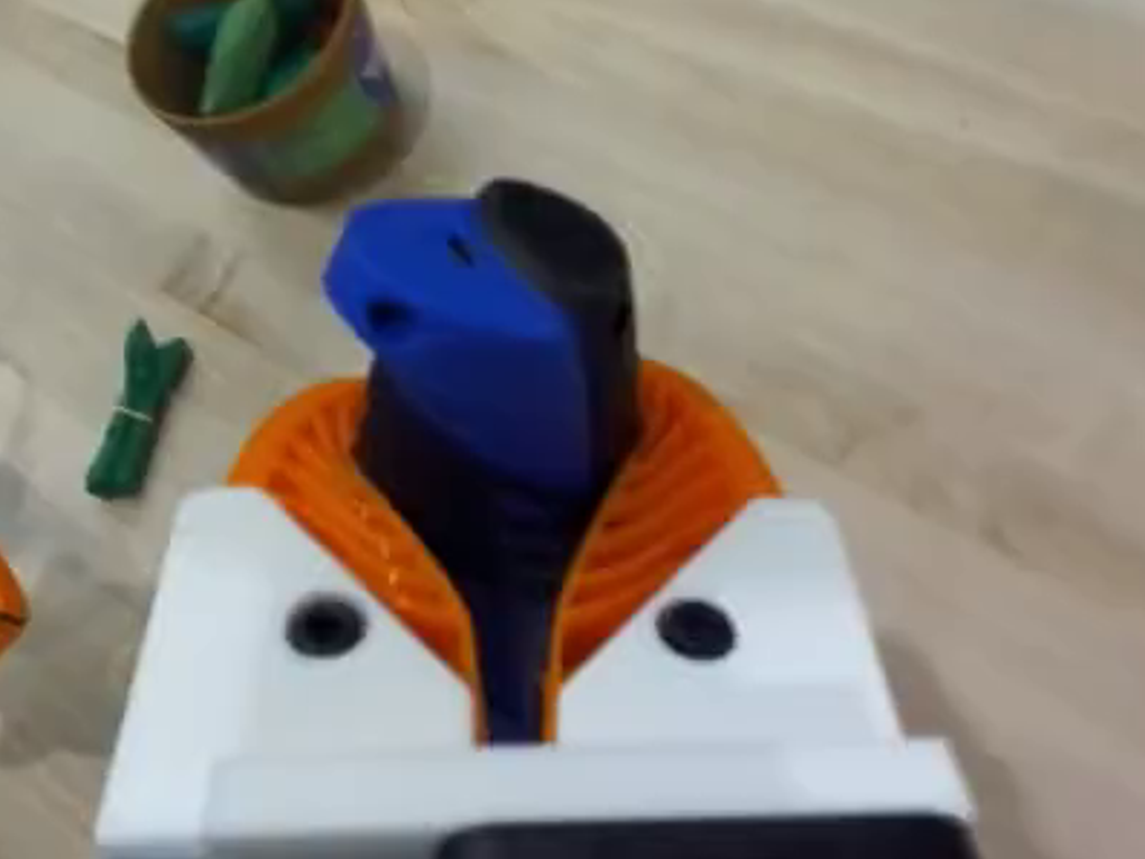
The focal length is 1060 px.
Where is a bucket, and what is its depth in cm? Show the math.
Location: (307, 142)
Edge pixels: (153, 111), (372, 29)
Apparent span = √((372 - 153)² + (111 - 29)²) = 234 px
Actual span ≈ 13.7 cm
Distance = focal length × actual span / apparent span = 1060 × 13.7 / 234 = 62.1 cm
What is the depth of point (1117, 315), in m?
0.485
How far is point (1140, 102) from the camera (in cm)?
52.1
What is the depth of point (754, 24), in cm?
60.7
